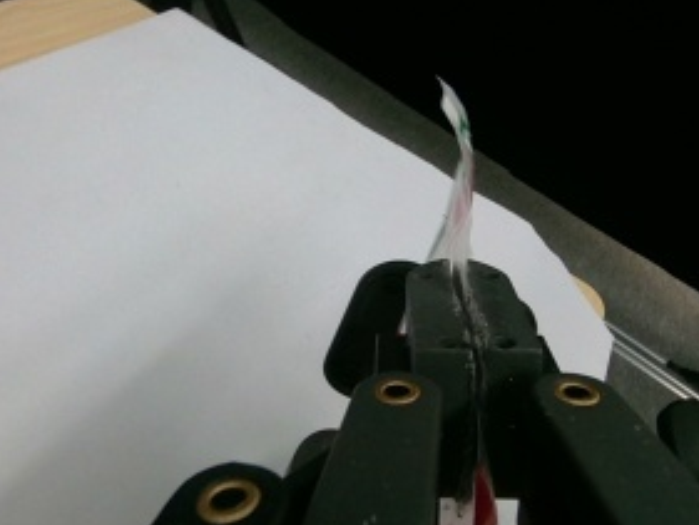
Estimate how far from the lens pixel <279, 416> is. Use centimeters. approx. 32.0 centimeters
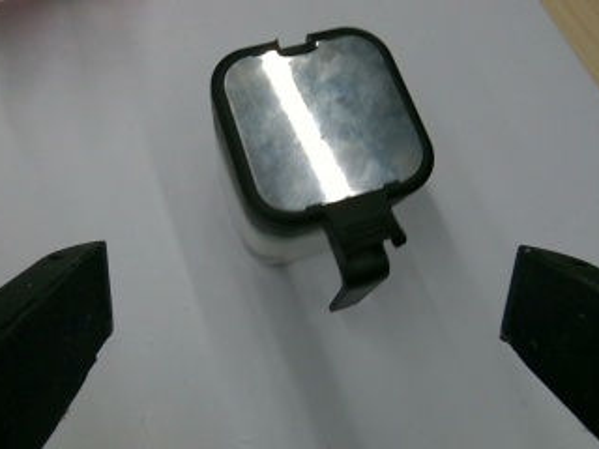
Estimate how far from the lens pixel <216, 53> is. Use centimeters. approx. 25.4 centimeters
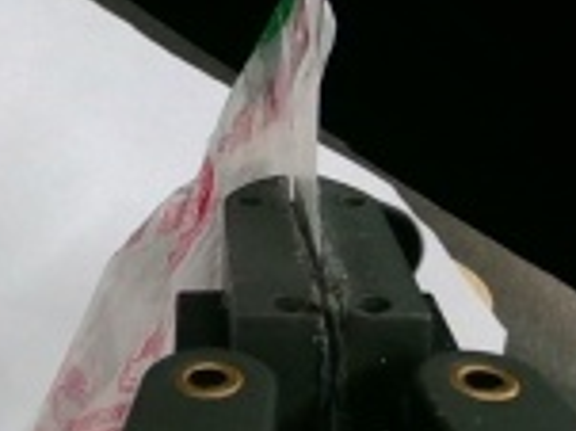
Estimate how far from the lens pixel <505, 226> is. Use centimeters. approx. 153.9 centimeters
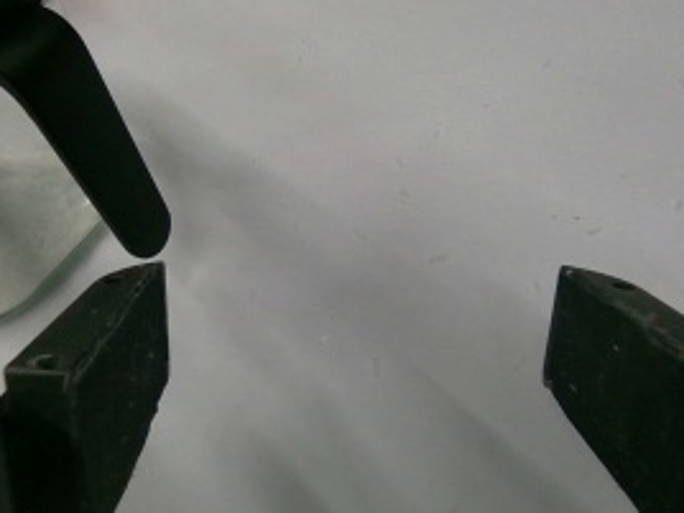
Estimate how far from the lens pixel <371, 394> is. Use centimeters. approx. 13.2 centimeters
